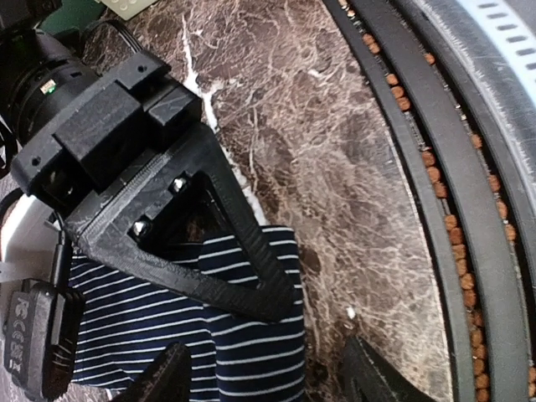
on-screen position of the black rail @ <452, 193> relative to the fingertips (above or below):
Above.
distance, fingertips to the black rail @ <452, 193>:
10.8 cm.
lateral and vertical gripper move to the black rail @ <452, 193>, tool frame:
Right by 8.8 cm, up by 4.4 cm.
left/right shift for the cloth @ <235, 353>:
Left by 1.2 cm.
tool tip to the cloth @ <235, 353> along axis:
0.6 cm.
